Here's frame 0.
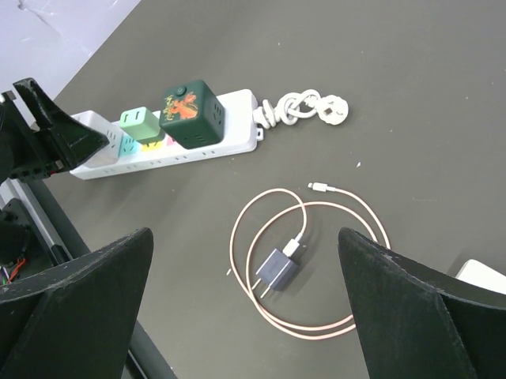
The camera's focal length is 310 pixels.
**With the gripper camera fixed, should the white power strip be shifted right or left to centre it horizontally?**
right

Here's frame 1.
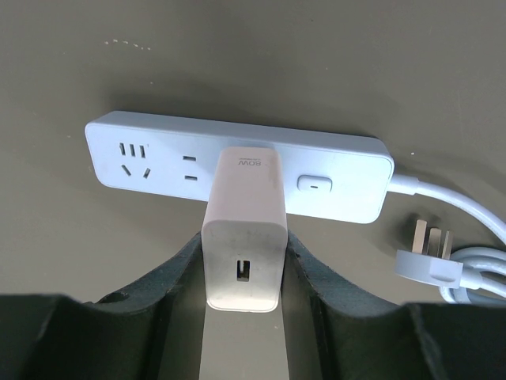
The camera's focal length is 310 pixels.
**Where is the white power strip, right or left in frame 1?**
right

